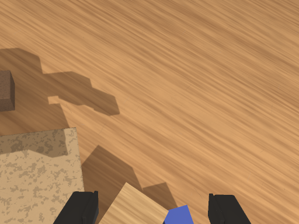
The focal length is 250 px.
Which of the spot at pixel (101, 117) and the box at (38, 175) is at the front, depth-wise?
the box at (38, 175)
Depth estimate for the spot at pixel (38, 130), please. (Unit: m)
0.27 meters
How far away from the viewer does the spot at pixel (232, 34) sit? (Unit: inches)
17 inches
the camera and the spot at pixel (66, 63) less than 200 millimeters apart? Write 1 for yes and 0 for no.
0
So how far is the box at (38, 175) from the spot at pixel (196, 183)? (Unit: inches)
6 inches
